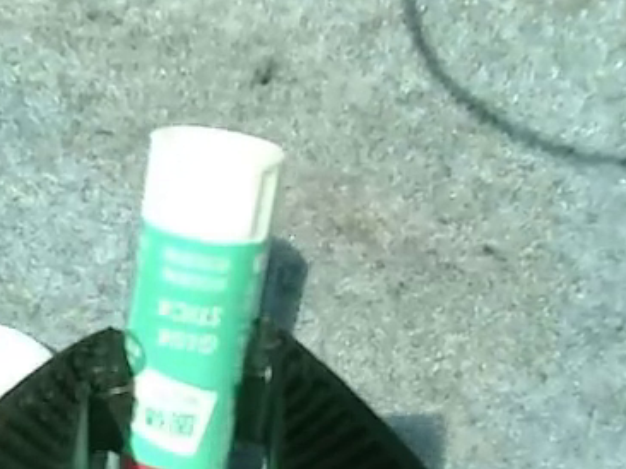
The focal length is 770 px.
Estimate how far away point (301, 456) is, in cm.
9.8
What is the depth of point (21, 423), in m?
0.102
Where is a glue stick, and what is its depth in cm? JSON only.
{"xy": [209, 192], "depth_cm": 11.4}
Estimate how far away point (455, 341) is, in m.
0.171
